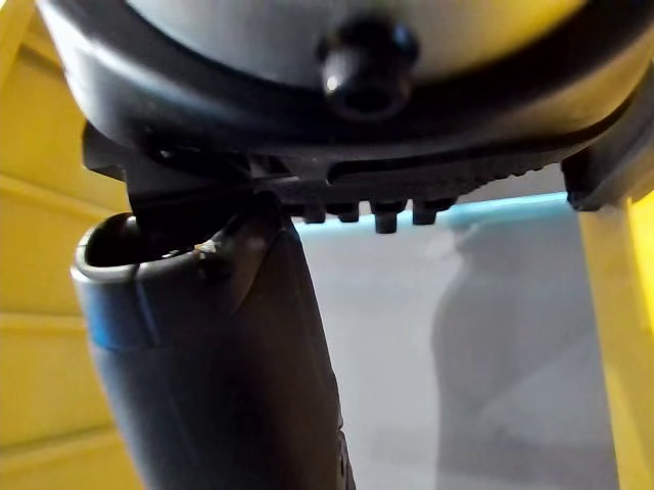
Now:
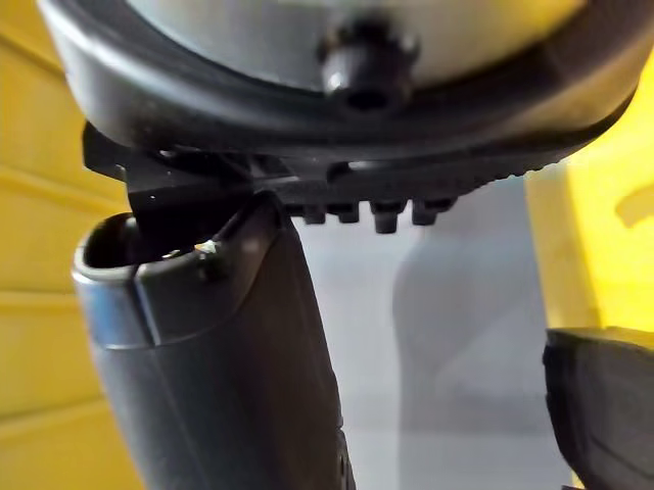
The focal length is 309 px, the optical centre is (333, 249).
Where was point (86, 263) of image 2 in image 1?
on the gripper
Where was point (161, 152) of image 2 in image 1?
on the gripper
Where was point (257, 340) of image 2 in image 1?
on the gripper
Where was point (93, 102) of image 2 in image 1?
on the gripper
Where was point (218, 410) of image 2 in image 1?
on the gripper
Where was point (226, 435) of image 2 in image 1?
on the gripper
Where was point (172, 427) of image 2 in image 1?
on the gripper
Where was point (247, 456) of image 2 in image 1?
on the gripper
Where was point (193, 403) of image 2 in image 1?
on the gripper
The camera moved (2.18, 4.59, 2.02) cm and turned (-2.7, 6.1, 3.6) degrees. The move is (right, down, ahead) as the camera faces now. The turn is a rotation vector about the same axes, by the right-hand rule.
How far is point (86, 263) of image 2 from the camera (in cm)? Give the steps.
Match in image 1: it moves with the camera, so can't triangulate
Estimated depth ≈ 6.5 cm
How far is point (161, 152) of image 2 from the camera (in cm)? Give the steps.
Match in image 1: it moves with the camera, so can't triangulate
Estimated depth ≈ 7.2 cm
